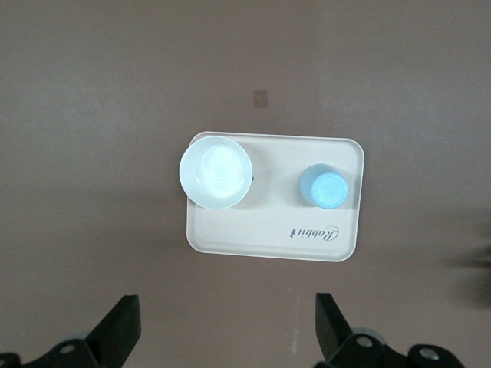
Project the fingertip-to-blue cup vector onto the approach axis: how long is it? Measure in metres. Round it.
Approx. 0.27 m

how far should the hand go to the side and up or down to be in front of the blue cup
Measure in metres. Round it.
Right 0.12 m, up 0.04 m

